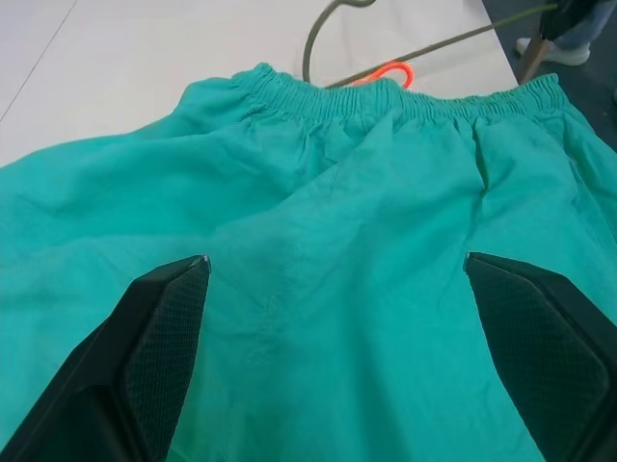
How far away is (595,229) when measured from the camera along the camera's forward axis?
0.657 ft

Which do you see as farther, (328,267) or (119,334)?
(328,267)

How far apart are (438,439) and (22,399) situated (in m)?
0.169

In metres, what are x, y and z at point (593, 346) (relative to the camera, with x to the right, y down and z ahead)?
(0.046, 0.019, 0.061)

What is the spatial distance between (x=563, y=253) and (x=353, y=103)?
0.485 ft

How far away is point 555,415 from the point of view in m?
0.069

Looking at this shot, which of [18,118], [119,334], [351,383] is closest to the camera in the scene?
[119,334]

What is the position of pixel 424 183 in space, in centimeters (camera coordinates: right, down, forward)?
(6.3, -2.7, 21.0)

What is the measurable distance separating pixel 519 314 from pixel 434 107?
19.6 centimetres

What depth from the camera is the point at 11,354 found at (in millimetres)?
163

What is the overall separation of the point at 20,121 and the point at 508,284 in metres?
0.325

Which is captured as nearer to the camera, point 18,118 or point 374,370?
point 374,370

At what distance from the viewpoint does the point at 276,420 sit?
6.02 inches

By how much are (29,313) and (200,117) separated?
0.438 feet

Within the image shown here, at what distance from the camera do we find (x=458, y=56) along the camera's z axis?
305mm

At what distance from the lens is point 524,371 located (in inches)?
3.10

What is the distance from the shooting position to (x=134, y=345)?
0.064 meters

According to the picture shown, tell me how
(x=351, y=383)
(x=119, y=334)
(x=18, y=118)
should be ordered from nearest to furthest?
(x=119, y=334), (x=351, y=383), (x=18, y=118)

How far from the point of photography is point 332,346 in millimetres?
168

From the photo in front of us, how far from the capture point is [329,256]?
18.8 cm

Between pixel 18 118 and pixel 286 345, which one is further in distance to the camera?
pixel 18 118

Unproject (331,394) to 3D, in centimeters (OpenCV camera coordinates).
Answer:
(0.9, 6.7, 15.8)

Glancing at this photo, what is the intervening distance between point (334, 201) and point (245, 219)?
0.047m
